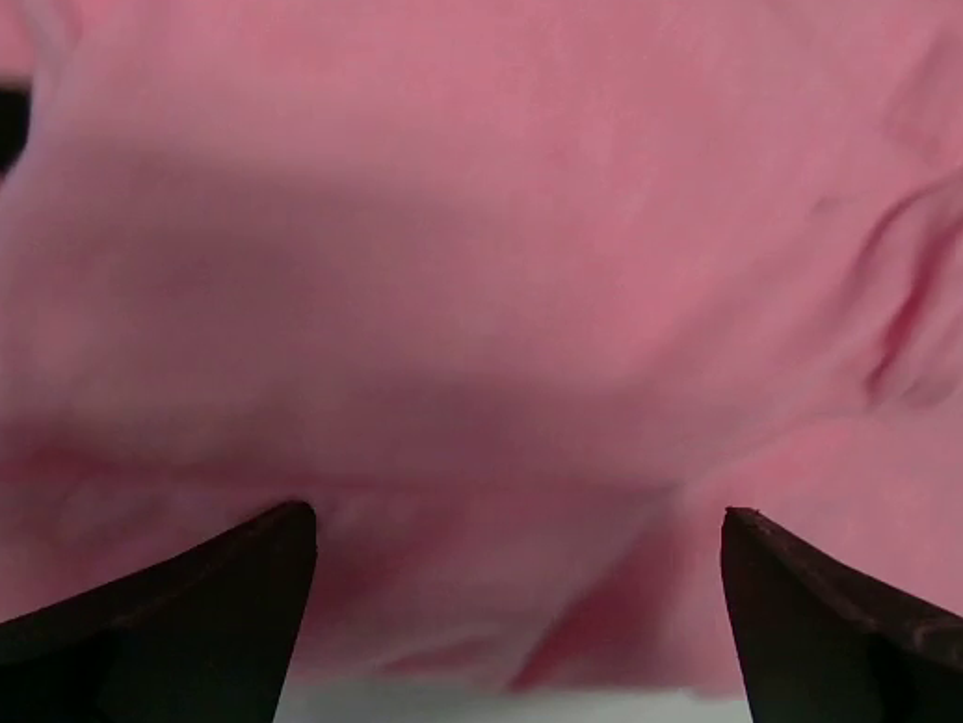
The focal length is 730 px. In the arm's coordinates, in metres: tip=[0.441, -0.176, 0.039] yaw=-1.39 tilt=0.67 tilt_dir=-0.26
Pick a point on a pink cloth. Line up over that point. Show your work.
Pink cloth: pixel (519, 276)
Where the gripper would land: (487, 487)
Gap right in the picture ≈ 0.008 m
Gap up in the picture ≈ 0.047 m
Picture right, in the arm's axes = (cos(yaw), sin(yaw)) = (cos(-1.39), sin(-1.39)) = (0.180, -0.984)
Picture up, in the arm's axes = (-sin(yaw), cos(yaw)) = (0.984, 0.180)
Move = gap right * picture right + gap up * picture up = 0.008 * (0.180, -0.984) + 0.047 * (0.984, 0.180) = (0.048, 0.001) m
Goal = tip + move = (0.441, -0.176) + (0.048, 0.001) = (0.489, -0.175) m
Distance to move = sqrt(0.048^2 + 0.001^2) = 0.048 m
Lined up to begin with (within 0.02 m)? 0.048 >= 0.02, so no
